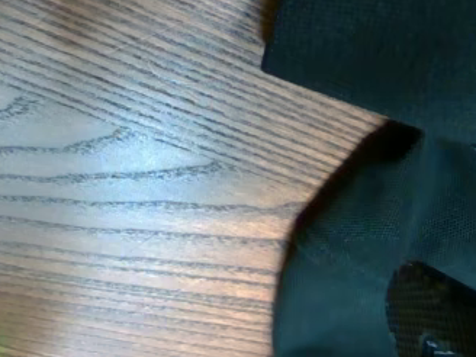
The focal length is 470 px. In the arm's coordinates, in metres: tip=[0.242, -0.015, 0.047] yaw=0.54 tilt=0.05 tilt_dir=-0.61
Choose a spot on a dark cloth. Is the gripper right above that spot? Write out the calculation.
Dark cloth: pixel (454, 13)
Going straight down, the gripper lands at: (163, 129)
Error right in the image ≈ 0.069 m
Error up in the image ≈ 0.043 m
Image right, in the arm's axes = (cos(yaw), sin(yaw)) = (cos(0.54), sin(0.54)) = (0.858, 0.514)
Image up, in the arm's axes = (-sin(yaw), cos(yaw)) = (-0.514, 0.858)
Move = error right × image right + error up × image up = 0.069 × (0.858, 0.514) + 0.043 × (-0.514, 0.858) = (0.037, 0.072) m
New position = tip + move = (0.242, -0.015) + (0.037, 0.072) = (0.279, 0.057) m
Distance to move = √(0.037² + 0.072²) = 0.081 m
Lined up (within 0.02 m)? 0.081 ≥ 0.02, so no
